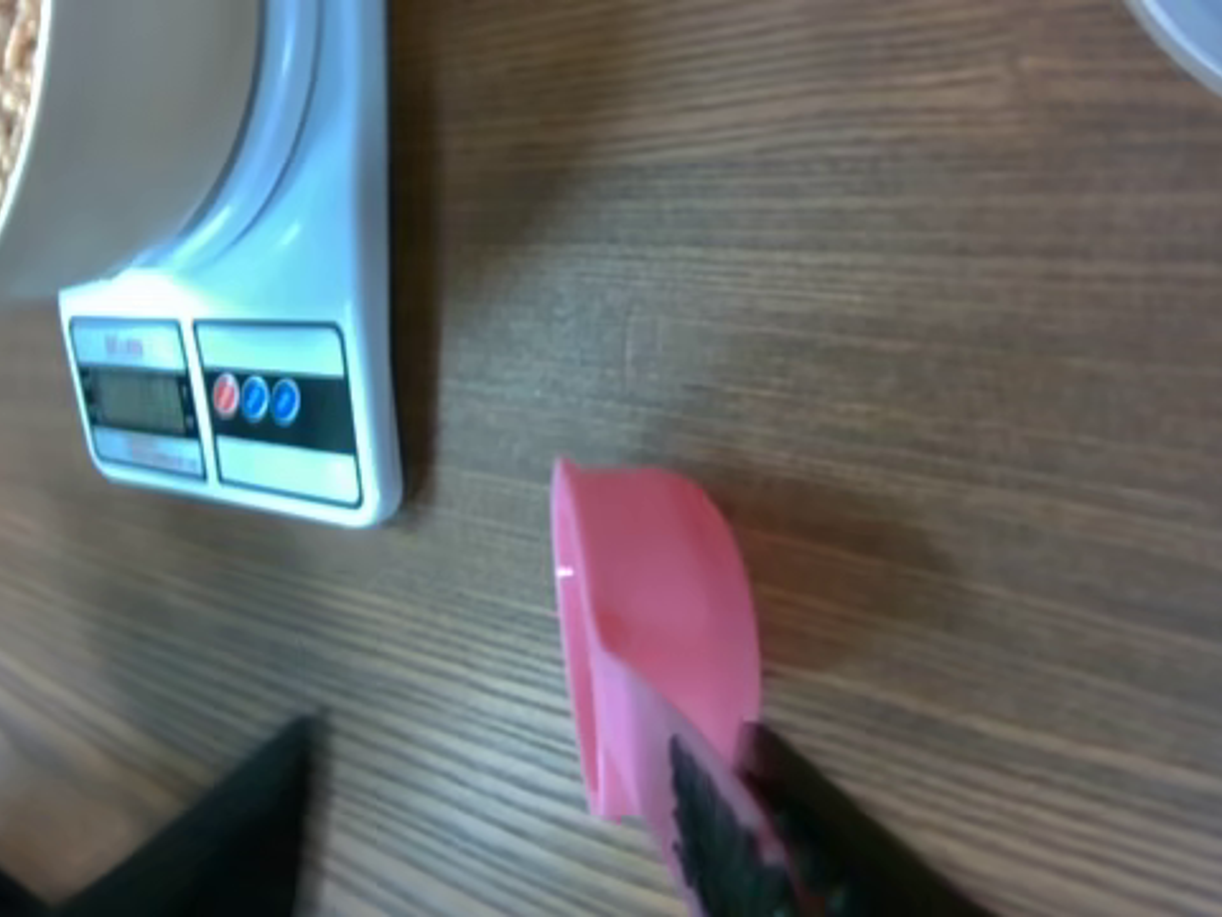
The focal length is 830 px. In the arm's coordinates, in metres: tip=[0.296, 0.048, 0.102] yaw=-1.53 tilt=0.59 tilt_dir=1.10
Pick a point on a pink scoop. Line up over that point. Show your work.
Pink scoop: at (668, 551)
Spot straight below the gripper: (744, 578)
Error right in the image ≈ -0.013 m
Error up in the image ≈ 0.006 m
Image right, in the arm's axes = (cos(yaw), sin(yaw)) = (cos(-1.53), sin(-1.53)) = (0.041, -0.999)
Image up, in the arm's axes = (-sin(yaw), cos(yaw)) = (0.999, 0.041)
Move = error right × image right + error up × image up = -0.013 × (0.041, -0.999) + 0.006 × (0.999, 0.041) = (0.005, 0.013) m
Goal = tip + move = (0.296, 0.048) + (0.005, 0.013) = (0.301, 0.061) m
Length of the move = √(0.005² + 0.013²) = 0.014 m
Lined up before moving (within 0.02 m)? 0.014 < 0.02, so yes
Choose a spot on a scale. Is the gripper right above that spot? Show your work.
Scale: at (225, 342)
Spot straight below the gripper: (744, 578)
Error right in the image ≈ -0.170 m
Error up in the image ≈ 0.045 m
Image right, in the arm's axes = (cos(yaw), sin(yaw)) = (cos(-1.53), sin(-1.53)) = (0.041, -0.999)
Image up, in the arm's axes = (-sin(yaw), cos(yaw)) = (0.999, 0.041)
Move = error right × image right + error up × image up = -0.170 × (0.041, -0.999) + 0.045 × (0.999, 0.041) = (0.038, 0.172) m
Goal = tip + move = (0.296, 0.048) + (0.038, 0.172) = (0.334, 0.220) m
Length of the move = √(0.038² + 0.172²) = 0.176 m
Lined up (within 0.02 m)? 0.176 ≥ 0.02, so no
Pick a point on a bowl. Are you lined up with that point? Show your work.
Bowl: at (146, 62)
Spot straight below the gripper: (744, 578)
Error right in the image ≈ -0.115 m
Error up in the image ≈ 0.104 m
Image right, in the arm's axes = (cos(yaw), sin(yaw)) = (cos(-1.53), sin(-1.53)) = (0.041, -0.999)
Image up, in the arm's axes = (-sin(yaw), cos(yaw)) = (0.999, 0.041)
Move = error right × image right + error up × image up = -0.115 × (0.041, -0.999) + 0.104 × (0.999, 0.041) = (0.099, 0.119) m
Goal = tip + move = (0.296, 0.048) + (0.099, 0.119) = (0.395, 0.167) m
Length of the move = √(0.099² + 0.119²) = 0.155 m
Lined up (within 0.02 m)? 0.155 ≥ 0.02, so no
